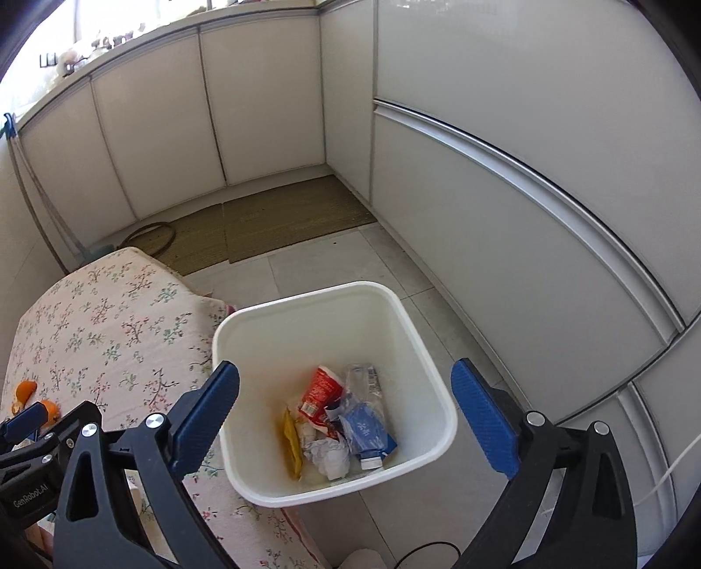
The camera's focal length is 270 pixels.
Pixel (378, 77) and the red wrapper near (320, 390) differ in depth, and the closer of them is the red wrapper near (320, 390).
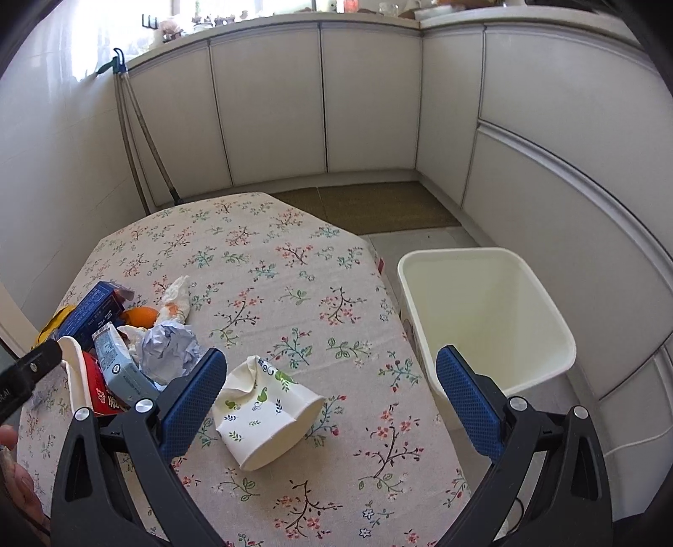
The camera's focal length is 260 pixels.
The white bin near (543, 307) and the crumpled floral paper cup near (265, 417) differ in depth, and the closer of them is the crumpled floral paper cup.
